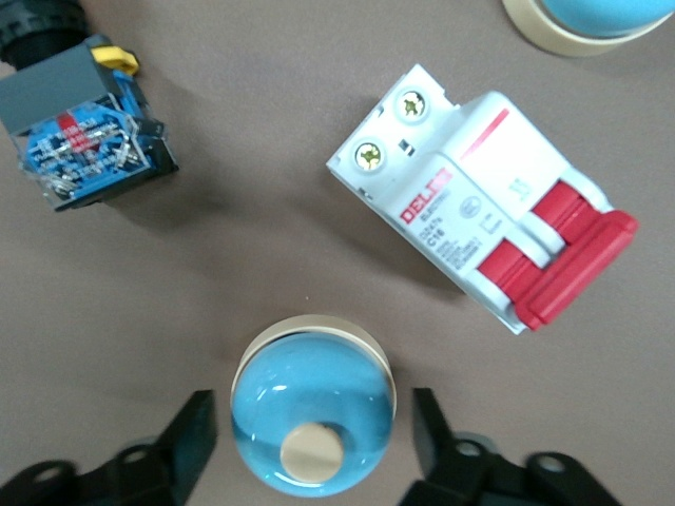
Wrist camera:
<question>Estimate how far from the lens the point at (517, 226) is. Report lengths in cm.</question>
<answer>~9.0 cm</answer>
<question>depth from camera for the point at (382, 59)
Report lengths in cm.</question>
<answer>~14.4 cm</answer>
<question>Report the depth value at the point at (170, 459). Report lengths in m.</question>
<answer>~0.116 m</answer>
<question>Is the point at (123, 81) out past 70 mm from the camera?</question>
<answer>yes</answer>
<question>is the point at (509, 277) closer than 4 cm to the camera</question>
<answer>no</answer>
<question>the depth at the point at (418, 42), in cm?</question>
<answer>~14.4 cm</answer>
